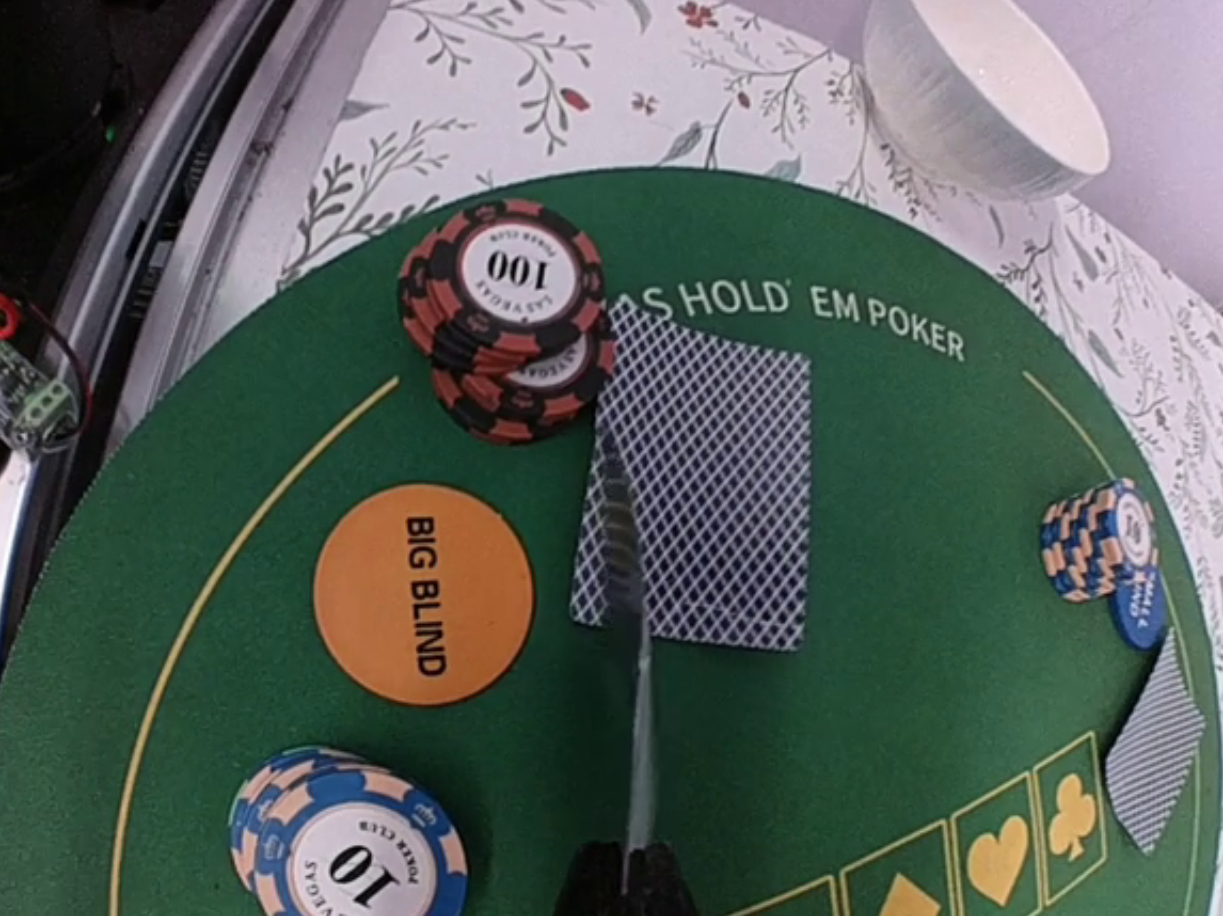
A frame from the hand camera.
Prompt: To give the orange disc near [425, 575] more sideways clearance from the blue disc near [1136, 603], which way should the orange disc near [425, 575] be slid in the image, right or left?
Response: Left.

Prompt: Would panning the wrist camera slightly left bring the orange disc near [425, 575] nearer the image centre?
Response: Yes.

